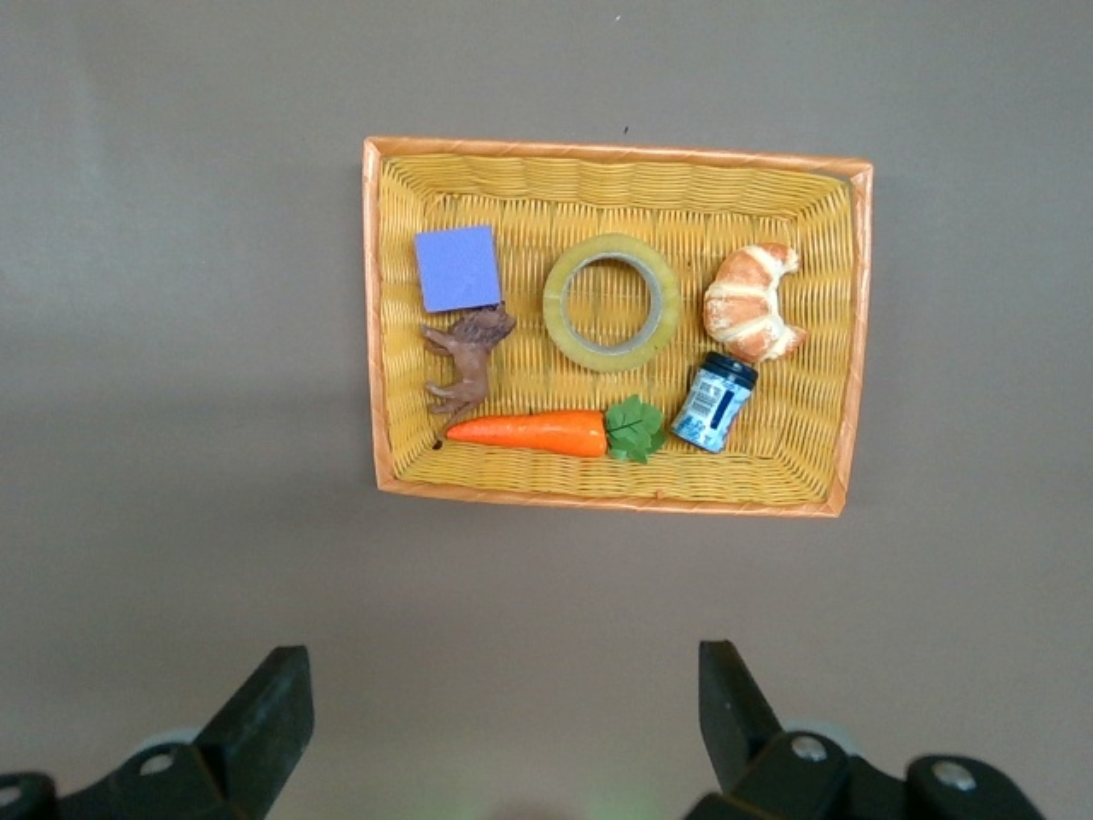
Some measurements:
Q: depth of the tape located at (559, 306)
A: 53.9 centimeters
Q: How wide should I open the fingers to get around the tape located at (559, 306)?
A: 11.2 centimeters
Q: Looking at this photo, what's the depth of the yellow tray located at (615, 152)?
A: 49.9 centimeters
Q: What's the distance between the tape located at (559, 306) and the yellow tray located at (615, 152)?
A: 12.5 centimeters
